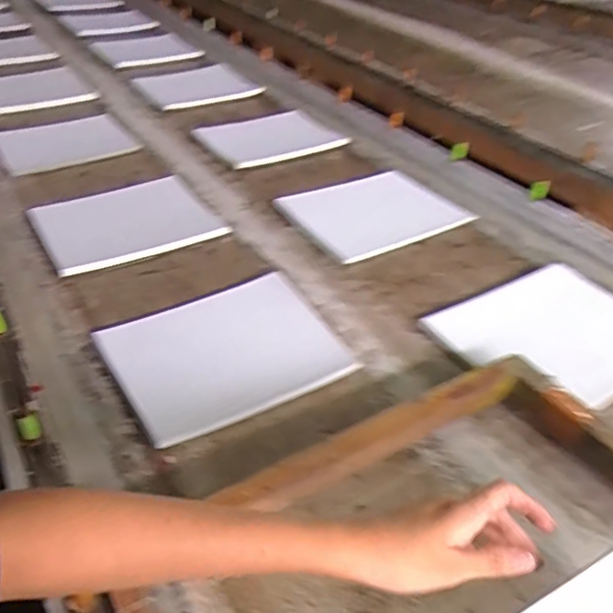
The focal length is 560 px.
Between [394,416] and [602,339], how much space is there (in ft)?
1.151

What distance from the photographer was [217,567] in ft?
1.015

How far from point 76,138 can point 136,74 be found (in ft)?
1.164

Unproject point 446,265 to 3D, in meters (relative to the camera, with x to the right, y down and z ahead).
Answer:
(0.217, -0.063, 0.902)

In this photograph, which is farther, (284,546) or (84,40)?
(84,40)

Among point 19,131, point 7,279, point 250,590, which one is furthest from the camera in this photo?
point 19,131

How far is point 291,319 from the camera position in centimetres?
75.4

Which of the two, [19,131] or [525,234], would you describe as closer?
[525,234]

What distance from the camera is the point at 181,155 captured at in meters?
1.177

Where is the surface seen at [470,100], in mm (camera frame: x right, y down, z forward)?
(424, -537, 1530)

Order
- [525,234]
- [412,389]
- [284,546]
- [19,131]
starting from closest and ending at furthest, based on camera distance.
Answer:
[284,546] → [412,389] → [525,234] → [19,131]

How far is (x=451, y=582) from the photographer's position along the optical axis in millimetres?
327

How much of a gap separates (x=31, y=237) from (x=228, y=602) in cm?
67.9

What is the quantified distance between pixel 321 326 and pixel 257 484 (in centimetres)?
30.1

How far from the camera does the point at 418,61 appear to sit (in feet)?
6.334

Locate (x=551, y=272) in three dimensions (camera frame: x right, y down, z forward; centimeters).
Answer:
(35.6, -4.9, 85.6)

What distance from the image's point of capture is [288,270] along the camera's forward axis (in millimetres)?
849

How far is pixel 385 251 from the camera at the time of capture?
0.906 metres

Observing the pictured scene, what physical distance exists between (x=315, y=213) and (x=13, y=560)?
0.783m

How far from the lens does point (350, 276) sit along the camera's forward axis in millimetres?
853

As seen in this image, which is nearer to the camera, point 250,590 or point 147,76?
point 250,590

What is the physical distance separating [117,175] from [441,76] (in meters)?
1.160

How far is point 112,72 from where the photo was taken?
60.79 inches
